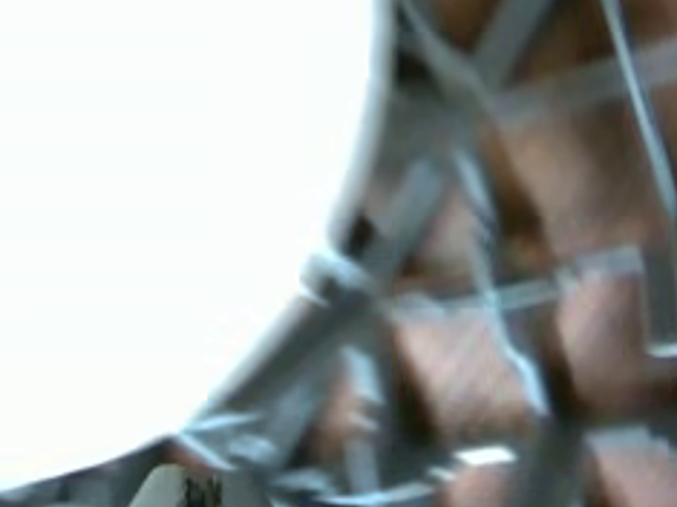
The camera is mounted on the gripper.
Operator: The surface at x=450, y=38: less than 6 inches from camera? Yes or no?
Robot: no
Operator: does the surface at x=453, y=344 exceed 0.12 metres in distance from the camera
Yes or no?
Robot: yes
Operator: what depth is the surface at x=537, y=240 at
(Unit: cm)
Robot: I'd estimate 23.0 centimetres.
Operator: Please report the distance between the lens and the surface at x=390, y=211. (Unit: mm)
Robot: Somewhere near 230 millimetres.
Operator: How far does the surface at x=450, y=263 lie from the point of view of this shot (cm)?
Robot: About 23.4 centimetres.
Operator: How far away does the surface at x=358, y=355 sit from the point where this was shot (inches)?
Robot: Roughly 9.1 inches from the viewpoint.
